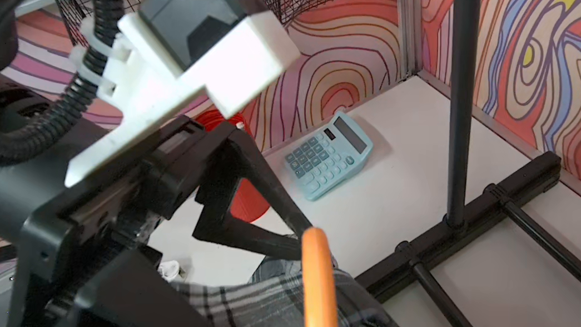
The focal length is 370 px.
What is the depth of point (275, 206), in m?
0.22
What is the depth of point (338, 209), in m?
0.61
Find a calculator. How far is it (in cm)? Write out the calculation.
Location: (332, 154)
Endpoints: (297, 184), (361, 130)
Span in the image = sqrt((361 - 297)^2 + (184 - 130)^2) = 84 px
Physical span ≈ 14.6 cm
Distance from the camera = focal length * physical span / span in the image = 370 * 14.6 / 84 = 64.3 cm
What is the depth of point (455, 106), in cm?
38.8
